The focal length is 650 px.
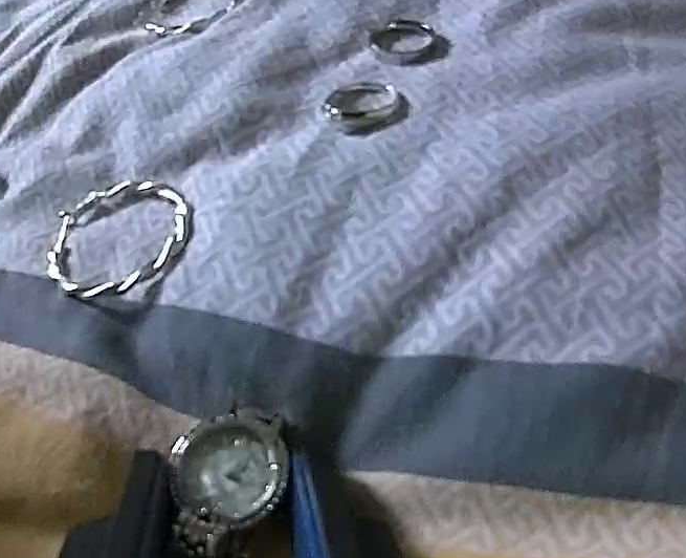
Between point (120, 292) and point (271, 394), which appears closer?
point (271, 394)

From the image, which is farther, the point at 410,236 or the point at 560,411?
the point at 410,236

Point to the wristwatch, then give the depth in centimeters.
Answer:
(234, 466), 10.9 centimeters

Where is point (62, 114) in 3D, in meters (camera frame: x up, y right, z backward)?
(0.055, -0.090, -0.192)

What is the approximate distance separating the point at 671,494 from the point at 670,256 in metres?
0.050

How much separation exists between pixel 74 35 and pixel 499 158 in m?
0.174

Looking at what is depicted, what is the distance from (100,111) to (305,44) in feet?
0.221

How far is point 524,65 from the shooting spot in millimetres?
165

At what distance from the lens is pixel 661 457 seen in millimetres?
97

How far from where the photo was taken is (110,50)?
0.211 m

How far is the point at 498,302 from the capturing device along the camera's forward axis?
121mm

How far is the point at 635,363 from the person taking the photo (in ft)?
0.356

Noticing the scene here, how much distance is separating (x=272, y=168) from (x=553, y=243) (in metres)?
0.070

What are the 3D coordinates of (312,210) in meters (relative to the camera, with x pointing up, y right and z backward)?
(0.015, -0.007, -0.145)

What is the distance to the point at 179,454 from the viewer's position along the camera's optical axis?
111 mm

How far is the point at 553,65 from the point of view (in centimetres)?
16.3

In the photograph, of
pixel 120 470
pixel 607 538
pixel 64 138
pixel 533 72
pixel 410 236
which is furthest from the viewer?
pixel 64 138

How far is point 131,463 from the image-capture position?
0.348 ft
